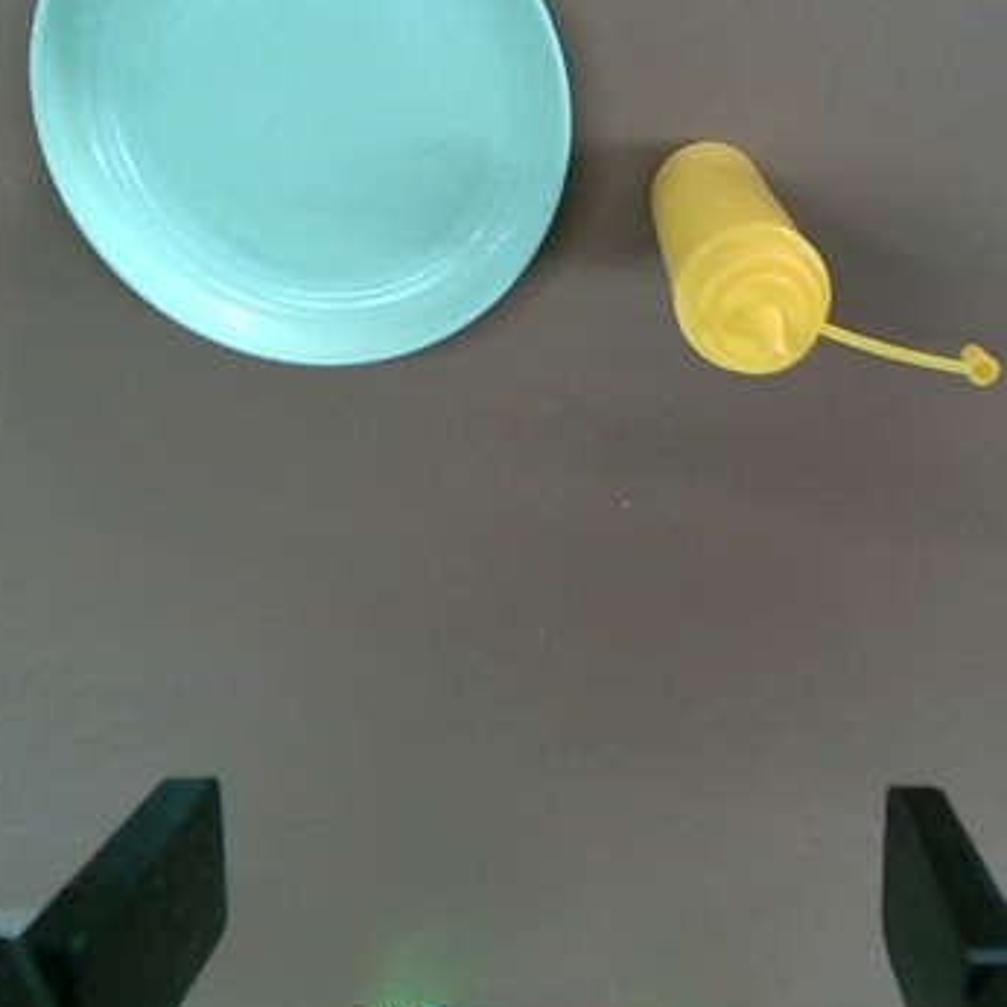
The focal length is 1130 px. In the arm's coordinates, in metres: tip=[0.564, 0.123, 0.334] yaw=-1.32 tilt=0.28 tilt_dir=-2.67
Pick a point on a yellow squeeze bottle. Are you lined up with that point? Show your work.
Yellow squeeze bottle: at (754, 293)
Where the gripper would land: (554, 238)
Gap right in the picture ≈ 0.059 m
Gap up in the picture ≈ 0.020 m (measured in the arm's xy plane; from this camera angle, the point appears below the landing spot)
Picture right, in the arm's axes = (cos(yaw), sin(yaw)) = (cos(-1.32), sin(-1.32)) = (0.248, -0.969)
Picture up, in the arm's axes = (-sin(yaw), cos(yaw)) = (0.969, 0.248)
Move = gap right × picture right + gap up × picture up = 0.059 × (0.248, -0.969) + 0.020 × (0.969, 0.248) = (0.034, -0.052) m
Goal = tip + move = (0.564, 0.123) + (0.034, -0.052) = (0.598, 0.071) m
Distance to move = √(0.034² + (-0.052)²) = 0.062 m
Lined up (within 0.02 m)? 0.062 ≥ 0.02, so no
